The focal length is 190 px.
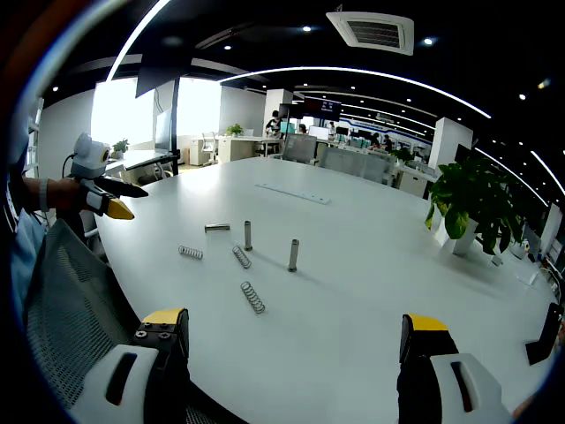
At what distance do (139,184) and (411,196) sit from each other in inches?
131.72

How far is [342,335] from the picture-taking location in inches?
8.31

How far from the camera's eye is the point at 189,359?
0.497 feet

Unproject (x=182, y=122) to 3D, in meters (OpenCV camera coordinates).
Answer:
(-2.621, -2.484, 3.442)

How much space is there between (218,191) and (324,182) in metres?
0.48

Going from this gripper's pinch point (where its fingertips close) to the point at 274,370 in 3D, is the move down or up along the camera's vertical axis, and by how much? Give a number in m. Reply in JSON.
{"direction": "down", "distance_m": 0.100}

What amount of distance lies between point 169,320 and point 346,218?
20.25 inches

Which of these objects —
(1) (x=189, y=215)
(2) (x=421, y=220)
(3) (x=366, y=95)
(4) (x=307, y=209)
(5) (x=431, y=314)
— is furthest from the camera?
(3) (x=366, y=95)

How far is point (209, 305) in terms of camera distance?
0.751ft

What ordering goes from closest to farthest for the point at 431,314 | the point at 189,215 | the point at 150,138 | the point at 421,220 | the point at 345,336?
the point at 345,336 < the point at 431,314 < the point at 189,215 < the point at 421,220 < the point at 150,138

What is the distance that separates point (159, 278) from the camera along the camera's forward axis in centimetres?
24.8

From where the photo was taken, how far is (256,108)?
4.99m

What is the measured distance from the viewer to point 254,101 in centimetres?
481.1

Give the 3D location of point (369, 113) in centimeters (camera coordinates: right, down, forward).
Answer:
(258.2, -369.5, 498.4)

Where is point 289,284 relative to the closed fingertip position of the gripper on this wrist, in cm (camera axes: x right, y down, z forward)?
(-0.7, 3.2, 16.1)

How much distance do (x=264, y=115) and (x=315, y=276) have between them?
5.71 meters

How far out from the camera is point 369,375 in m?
0.15

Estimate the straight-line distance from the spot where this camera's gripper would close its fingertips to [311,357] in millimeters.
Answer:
111

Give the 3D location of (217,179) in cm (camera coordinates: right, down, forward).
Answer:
(-31.2, -19.4, 73.4)

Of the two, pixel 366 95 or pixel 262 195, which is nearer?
pixel 262 195

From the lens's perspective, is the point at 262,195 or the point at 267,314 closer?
the point at 267,314

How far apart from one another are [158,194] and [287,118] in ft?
11.79

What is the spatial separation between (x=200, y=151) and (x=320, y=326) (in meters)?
4.73

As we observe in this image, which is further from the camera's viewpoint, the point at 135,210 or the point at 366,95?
the point at 366,95

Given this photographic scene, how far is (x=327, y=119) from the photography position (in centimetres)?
256.9

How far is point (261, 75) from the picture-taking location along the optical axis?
380.9cm

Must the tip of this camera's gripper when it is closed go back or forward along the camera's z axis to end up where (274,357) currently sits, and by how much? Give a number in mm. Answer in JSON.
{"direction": "forward", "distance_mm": 52}
